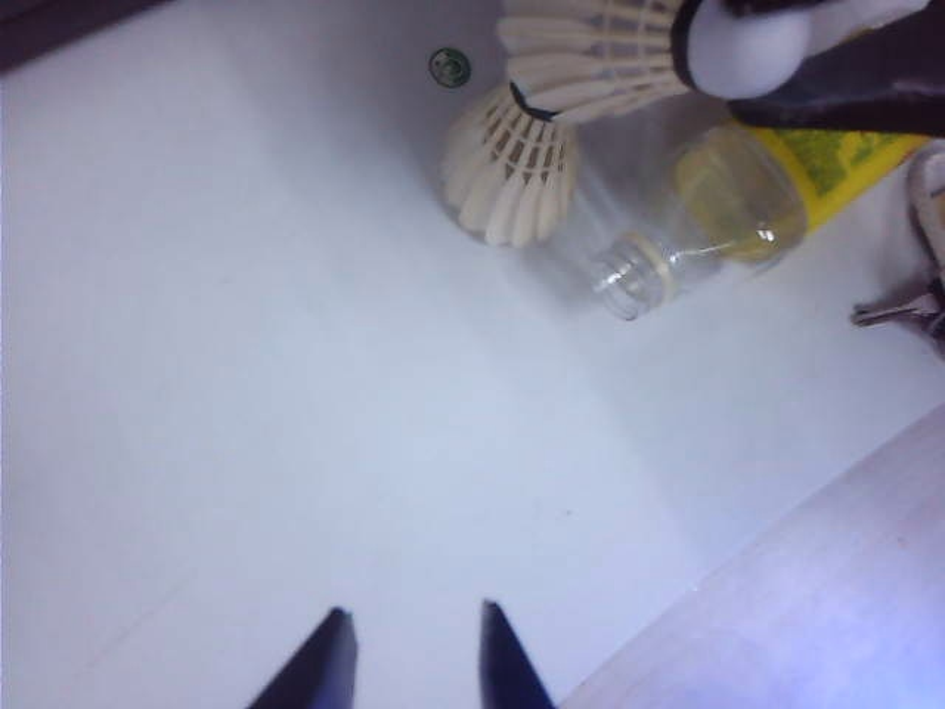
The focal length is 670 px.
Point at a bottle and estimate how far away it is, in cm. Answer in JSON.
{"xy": [743, 192], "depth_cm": 25.2}
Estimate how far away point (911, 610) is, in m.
0.33
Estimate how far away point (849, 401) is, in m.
0.30
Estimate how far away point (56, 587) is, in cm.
23.1
